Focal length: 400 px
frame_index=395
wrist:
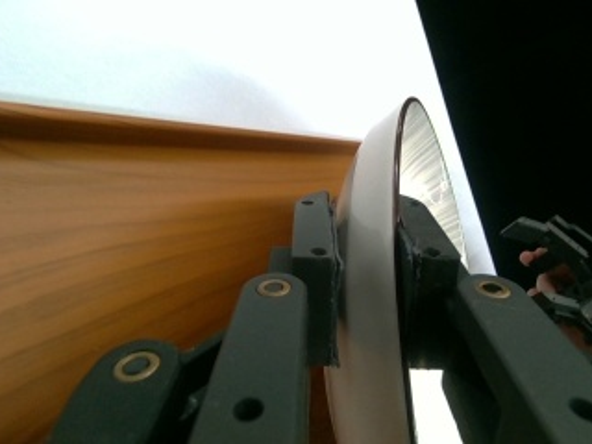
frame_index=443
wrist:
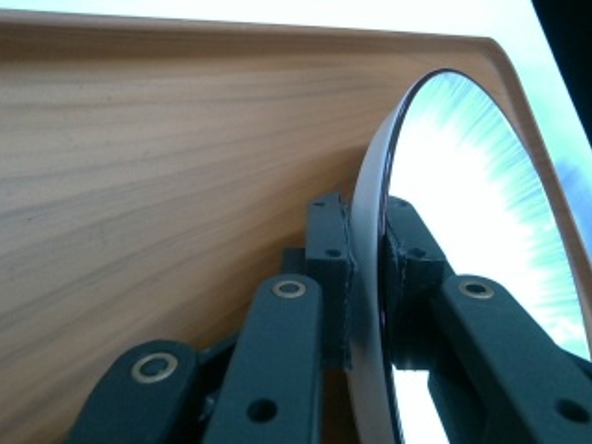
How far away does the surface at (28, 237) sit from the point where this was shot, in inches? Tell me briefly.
Roughly 3 inches.
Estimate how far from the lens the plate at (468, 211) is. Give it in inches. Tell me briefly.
About 7 inches.
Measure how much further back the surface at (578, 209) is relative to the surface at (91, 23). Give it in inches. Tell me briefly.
Roughly 10 inches farther from the camera.
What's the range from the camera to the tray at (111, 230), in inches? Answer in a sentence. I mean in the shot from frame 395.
Its depth is about 5 inches.
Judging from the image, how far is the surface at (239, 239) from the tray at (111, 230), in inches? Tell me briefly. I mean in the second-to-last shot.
2 inches or so.
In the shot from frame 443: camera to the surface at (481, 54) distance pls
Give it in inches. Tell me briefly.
Estimated at 10 inches.
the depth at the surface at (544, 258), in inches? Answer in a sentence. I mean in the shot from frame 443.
I'd estimate 7 inches.
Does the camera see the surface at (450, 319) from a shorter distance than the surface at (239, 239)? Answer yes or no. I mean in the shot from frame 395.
Yes.
